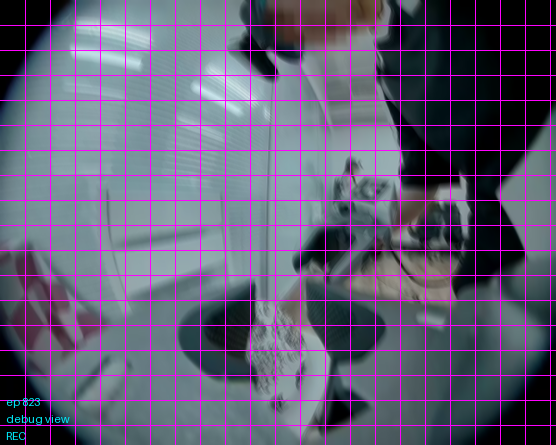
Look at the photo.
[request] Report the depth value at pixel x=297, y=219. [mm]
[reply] Looks like 1121 mm.
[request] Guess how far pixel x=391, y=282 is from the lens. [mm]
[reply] 1067 mm or so.
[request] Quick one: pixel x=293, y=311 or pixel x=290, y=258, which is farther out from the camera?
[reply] That would be pixel x=290, y=258.
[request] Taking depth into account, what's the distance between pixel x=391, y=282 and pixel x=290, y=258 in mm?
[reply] About 1159 mm, straight-line.
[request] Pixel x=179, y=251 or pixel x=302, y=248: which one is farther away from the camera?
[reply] Pixel x=179, y=251 sits farther back.
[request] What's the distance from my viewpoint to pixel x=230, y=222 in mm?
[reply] About 543 mm.
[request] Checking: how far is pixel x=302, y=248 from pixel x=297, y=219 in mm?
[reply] Somewhere around 934 mm.
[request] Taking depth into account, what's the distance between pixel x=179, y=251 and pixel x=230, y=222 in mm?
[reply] About 265 mm.
